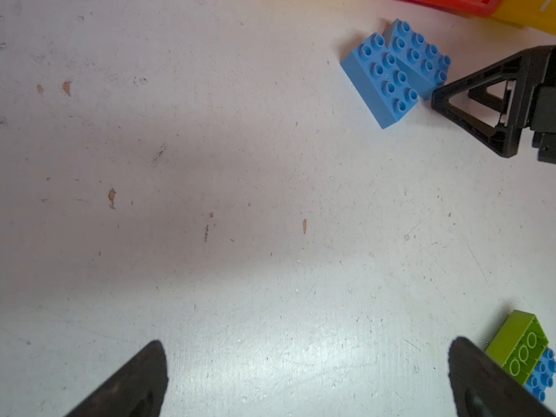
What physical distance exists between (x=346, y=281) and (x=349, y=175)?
0.077 m

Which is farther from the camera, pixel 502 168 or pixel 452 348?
pixel 502 168

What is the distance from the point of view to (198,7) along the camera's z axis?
0.196 m

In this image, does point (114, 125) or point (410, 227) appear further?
point (410, 227)

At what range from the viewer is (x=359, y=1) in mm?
236

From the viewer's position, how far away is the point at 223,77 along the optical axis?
198mm

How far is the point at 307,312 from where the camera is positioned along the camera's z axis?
204 millimetres

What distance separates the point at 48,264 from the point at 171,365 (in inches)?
3.37

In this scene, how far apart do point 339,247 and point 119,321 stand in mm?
147

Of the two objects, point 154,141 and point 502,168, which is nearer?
point 154,141

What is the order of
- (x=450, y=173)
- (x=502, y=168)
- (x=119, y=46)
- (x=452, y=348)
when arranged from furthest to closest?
1. (x=502, y=168)
2. (x=450, y=173)
3. (x=119, y=46)
4. (x=452, y=348)

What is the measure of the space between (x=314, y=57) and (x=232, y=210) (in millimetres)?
131

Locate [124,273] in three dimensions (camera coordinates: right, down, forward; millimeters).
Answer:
(-88, 35, 174)

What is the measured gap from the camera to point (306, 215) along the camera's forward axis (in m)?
0.209

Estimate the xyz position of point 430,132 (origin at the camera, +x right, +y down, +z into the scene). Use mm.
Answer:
(144, -66, 250)

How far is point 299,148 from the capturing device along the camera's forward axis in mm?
211

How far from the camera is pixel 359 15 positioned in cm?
23.5

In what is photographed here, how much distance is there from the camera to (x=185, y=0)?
0.193 metres

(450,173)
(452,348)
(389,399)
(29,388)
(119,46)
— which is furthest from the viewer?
(450,173)

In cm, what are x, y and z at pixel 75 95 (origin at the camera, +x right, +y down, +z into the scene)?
(-11.6, -6.1, 17.2)

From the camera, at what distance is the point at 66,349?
16.4 cm

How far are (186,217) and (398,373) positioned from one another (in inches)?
7.81

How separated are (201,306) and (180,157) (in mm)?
89
